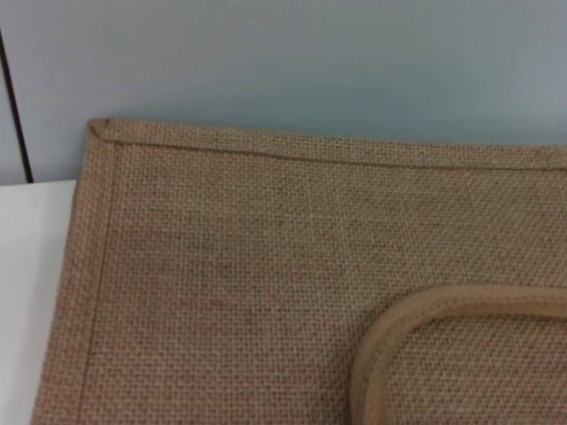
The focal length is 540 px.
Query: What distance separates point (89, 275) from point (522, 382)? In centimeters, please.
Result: That's roughly 19.1 cm.
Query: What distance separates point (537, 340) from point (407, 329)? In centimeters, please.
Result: That's roughly 6.3 cm.
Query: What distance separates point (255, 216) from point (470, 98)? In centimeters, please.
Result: That's roughly 13.8 cm.
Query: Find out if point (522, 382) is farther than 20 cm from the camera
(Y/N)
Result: Y
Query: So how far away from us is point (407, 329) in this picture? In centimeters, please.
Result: I'd estimate 23.6 cm.
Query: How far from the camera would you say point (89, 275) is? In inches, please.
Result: 9.0 in, roughly.
